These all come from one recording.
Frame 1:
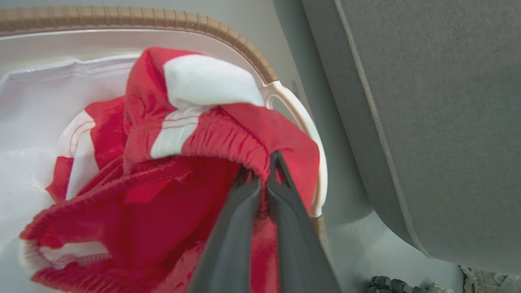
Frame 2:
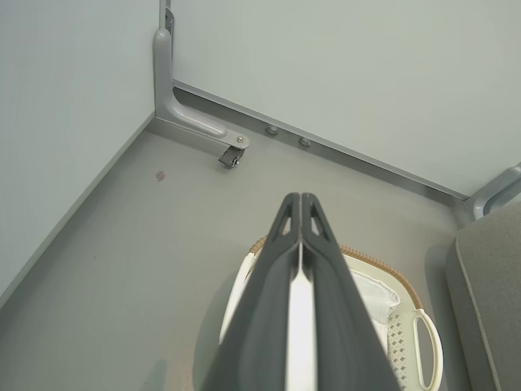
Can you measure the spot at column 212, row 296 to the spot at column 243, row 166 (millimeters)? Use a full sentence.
Between the spot at column 212, row 296 and the spot at column 243, row 166, the distance is 318 mm.

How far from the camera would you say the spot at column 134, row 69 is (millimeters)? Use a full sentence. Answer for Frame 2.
From the lens, the spot at column 134, row 69 is about 435 mm away.

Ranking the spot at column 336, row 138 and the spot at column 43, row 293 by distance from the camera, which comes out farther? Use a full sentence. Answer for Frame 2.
Of the spot at column 336, row 138 and the spot at column 43, row 293, the one with the larger depth is the spot at column 336, row 138.

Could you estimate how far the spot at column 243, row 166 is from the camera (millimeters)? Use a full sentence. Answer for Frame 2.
The camera sees the spot at column 243, row 166 at a depth of 673 mm.

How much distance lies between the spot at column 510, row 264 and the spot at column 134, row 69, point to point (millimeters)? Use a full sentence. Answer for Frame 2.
The real-world distance between the spot at column 510, row 264 and the spot at column 134, row 69 is approximately 731 mm.

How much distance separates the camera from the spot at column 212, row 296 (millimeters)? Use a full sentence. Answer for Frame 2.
From where the picture was taken, the spot at column 212, row 296 is about 478 mm away.

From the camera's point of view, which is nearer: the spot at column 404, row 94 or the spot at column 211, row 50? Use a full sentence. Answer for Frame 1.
In the comparison between the spot at column 404, row 94 and the spot at column 211, row 50, the closer to the camera is the spot at column 211, row 50.

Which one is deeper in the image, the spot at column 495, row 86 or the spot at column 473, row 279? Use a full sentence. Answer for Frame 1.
Ranking the spot at column 473, row 279 and the spot at column 495, row 86 by depth, the farther comes out as the spot at column 473, row 279.

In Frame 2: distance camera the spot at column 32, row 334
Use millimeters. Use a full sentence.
The spot at column 32, row 334 appears at a camera distance of 390 mm.

